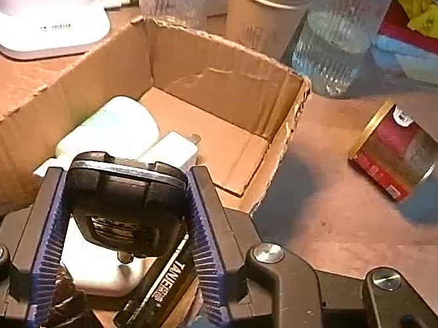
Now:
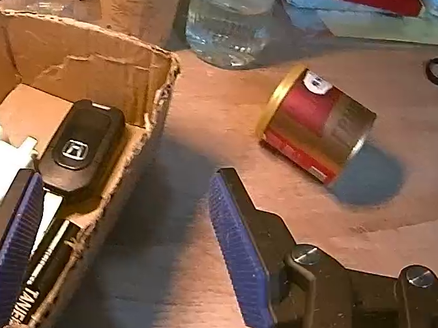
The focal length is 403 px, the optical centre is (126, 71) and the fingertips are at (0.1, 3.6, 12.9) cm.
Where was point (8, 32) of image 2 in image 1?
[156, 40]
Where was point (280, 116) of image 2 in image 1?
[372, 141]
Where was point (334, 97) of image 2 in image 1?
[414, 131]
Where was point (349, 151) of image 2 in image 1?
[421, 177]
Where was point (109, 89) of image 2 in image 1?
[239, 100]
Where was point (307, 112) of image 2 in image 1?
[394, 140]
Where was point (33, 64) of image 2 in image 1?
[172, 71]
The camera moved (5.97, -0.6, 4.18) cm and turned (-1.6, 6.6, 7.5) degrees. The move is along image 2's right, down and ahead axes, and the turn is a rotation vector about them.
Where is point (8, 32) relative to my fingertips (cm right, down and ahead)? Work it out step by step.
Same point in image 1: (156, 40)
Lens distortion: small
Corrected for the turn = (156, 40) rotated by (1.6, -6.6, -7.5) degrees = (105, 28)
Shift in x = 105 - 8 = 97 px
Pixels from centre = 105 - 126 = -21 px
Depth = (focal length · move right - pixels from centre · move ahead) / shift = (403 · 5.97 - (-21) · 4.18) / 97 = (2405.91 - (-87.78)) / 97 = 2493.69 / 97 = 25.7 cm
Right of the camera ≈ -7.8 cm
Down from the camera ≈ -2.6 cm
From the fingertips = (right, down, depth) - fingertips = (-7.8, -2.6, 25.7) - (0.1, 3.6, 12.9) = (-7.9, -6.2, 12.8) cm
Between the fingers? no
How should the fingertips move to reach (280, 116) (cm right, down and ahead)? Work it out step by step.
Same point in image 1: (372, 141)
Lens distortion: too large to triangulate
Depth by eye ≈ 22.0 cm
Right of the camera ≈ 8.9 cm
Down from the camera ≈ 2.6 cm
From the fingertips = (right, down, depth) - fingertips = (8.9, 2.6, 22.0) - (0.1, 3.6, 12.9) = (8.8, -1.0, 9.1) cm
Between the fingers? no
